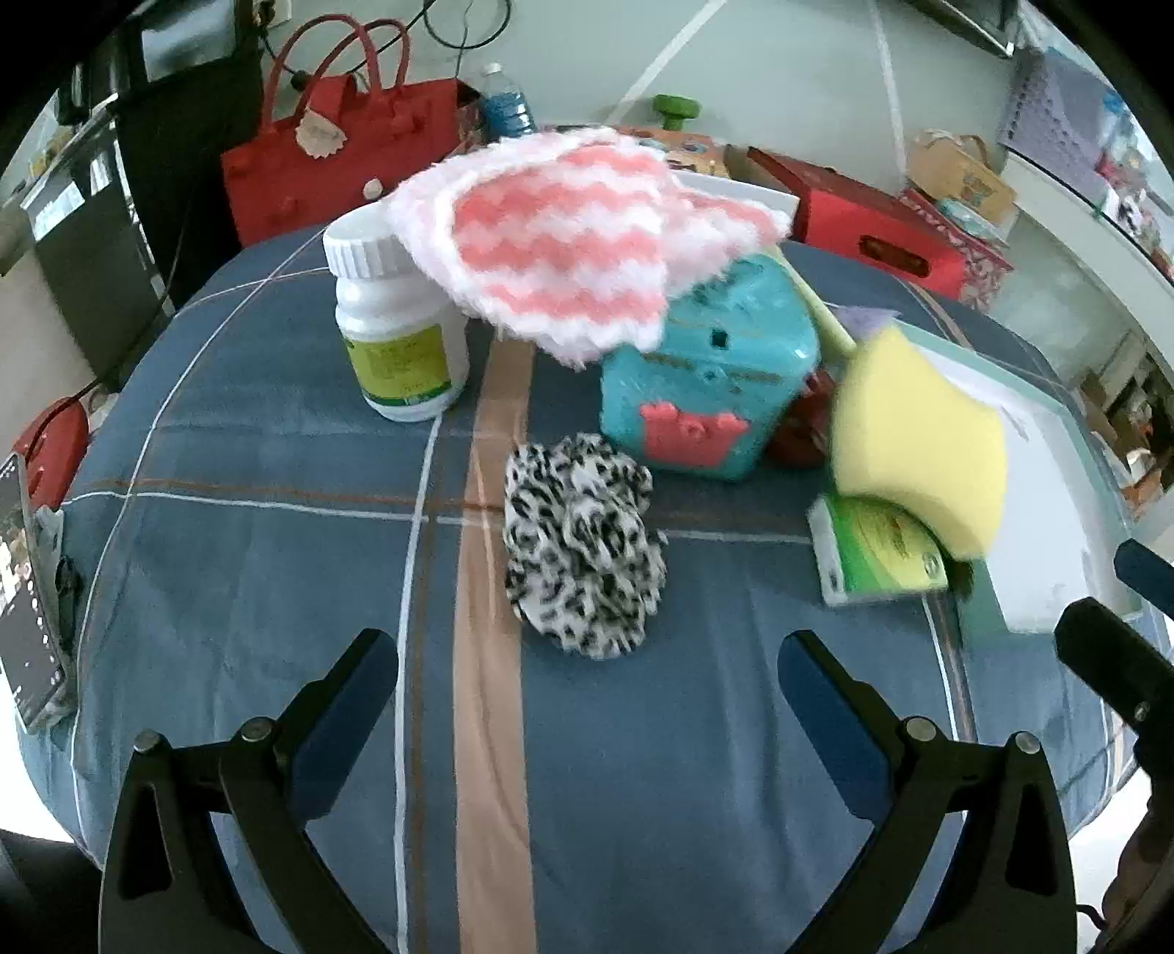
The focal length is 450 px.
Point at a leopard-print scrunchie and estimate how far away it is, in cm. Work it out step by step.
Location: (580, 543)
Opposite edges: (506, 550), (667, 542)
Span in the image = √((667 - 506)² + (550 - 542)²) = 161 px
Real span ≈ 6.1 cm
Distance from the camera = focal length · real span / span in the image = 450 · 6.1 / 161 = 17.0 cm
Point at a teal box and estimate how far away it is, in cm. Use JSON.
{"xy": [704, 374], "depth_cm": 15.2}
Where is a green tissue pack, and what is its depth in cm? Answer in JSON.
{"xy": [880, 550], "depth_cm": 16.7}
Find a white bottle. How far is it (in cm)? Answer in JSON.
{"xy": [400, 330], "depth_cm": 17.5}
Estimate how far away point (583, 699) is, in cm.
15.3
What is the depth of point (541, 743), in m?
0.14
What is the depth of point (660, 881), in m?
0.12
